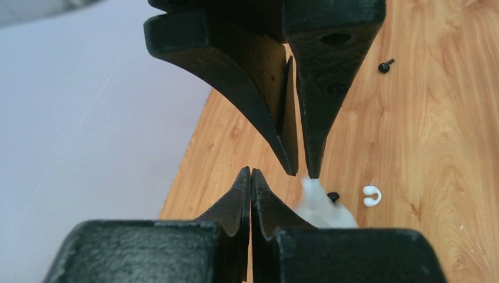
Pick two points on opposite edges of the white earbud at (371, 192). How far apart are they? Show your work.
Actual span ≈ 2.7 cm
Edge pixels: (371, 185), (373, 205)
Apparent span = √((373 - 371)² + (205 - 185)²) = 20 px
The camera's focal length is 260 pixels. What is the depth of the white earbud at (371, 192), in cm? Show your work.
Distance from the camera = focal length · actual span / apparent span = 260 · 2.7 / 20 = 35.1 cm
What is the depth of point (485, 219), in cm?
27.1
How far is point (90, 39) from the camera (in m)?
0.49
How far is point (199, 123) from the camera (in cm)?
68.0
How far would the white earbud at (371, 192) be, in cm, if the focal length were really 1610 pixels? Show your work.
Distance from the camera = focal length · actual span / apparent span = 1610 · 2.7 / 20 = 217.3 cm
